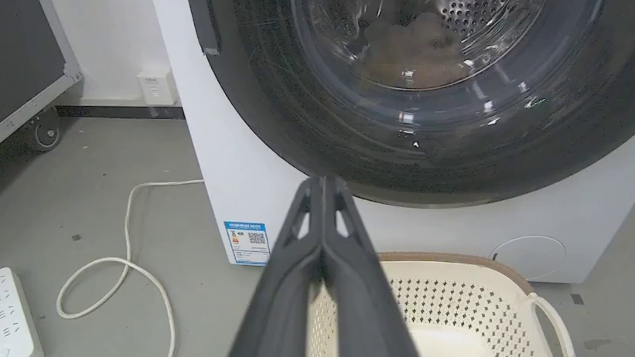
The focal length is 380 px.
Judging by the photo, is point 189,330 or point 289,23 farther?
point 189,330

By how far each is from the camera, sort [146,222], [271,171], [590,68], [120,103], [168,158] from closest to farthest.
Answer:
1. [590,68]
2. [271,171]
3. [146,222]
4. [168,158]
5. [120,103]

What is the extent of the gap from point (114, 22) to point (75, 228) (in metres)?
0.58

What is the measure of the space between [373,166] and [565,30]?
257 millimetres

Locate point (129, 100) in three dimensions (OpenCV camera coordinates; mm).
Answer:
(-595, -248, 1194)

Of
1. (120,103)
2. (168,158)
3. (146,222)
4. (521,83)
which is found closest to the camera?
(521,83)

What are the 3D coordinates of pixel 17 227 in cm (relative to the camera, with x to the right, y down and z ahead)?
(-69.2, 11.4, 87.3)

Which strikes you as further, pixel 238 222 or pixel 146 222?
pixel 146 222

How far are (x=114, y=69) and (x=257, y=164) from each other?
2.800 feet

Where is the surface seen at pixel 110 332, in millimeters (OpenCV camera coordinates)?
(-352, 264, 654)

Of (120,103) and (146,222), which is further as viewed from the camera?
(120,103)

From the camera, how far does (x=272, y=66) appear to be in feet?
1.38

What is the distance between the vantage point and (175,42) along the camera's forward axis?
17.08 inches

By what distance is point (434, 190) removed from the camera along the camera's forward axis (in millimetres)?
468

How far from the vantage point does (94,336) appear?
0.65m

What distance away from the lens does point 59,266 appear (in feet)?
2.54

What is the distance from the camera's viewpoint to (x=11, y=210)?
922 millimetres

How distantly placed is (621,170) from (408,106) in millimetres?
289

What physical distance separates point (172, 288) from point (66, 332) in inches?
7.20

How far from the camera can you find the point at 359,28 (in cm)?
43.9

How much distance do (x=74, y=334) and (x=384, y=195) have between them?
585 millimetres

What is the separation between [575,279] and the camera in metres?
0.62

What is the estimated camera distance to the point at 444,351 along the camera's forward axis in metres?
0.58
